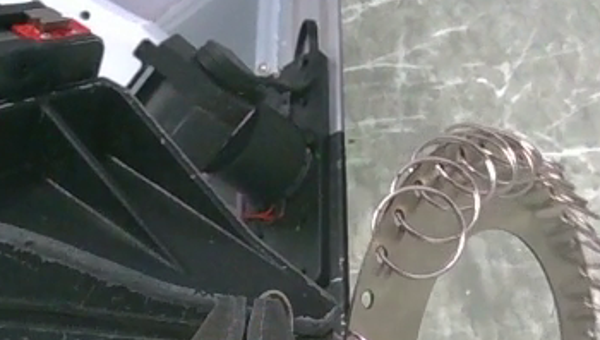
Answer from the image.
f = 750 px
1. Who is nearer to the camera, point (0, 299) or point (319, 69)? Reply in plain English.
Point (0, 299), I think.
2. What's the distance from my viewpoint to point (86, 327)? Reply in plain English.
I'd estimate 14.5 cm.
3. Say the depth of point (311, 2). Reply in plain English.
Maybe 62.9 cm.
